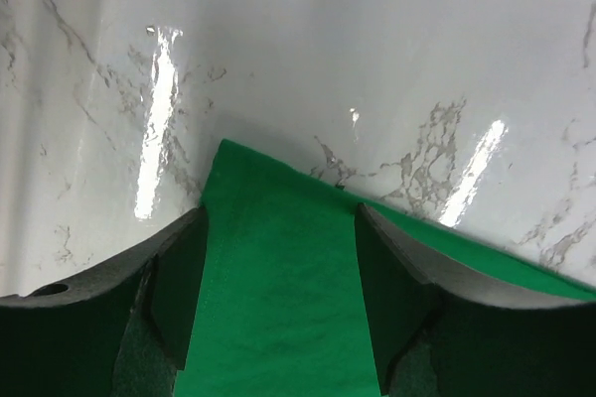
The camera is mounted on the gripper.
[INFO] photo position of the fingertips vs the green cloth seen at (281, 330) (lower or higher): Higher.
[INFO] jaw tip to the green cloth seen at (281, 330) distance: 7.0 cm.
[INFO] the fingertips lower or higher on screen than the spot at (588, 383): Higher.
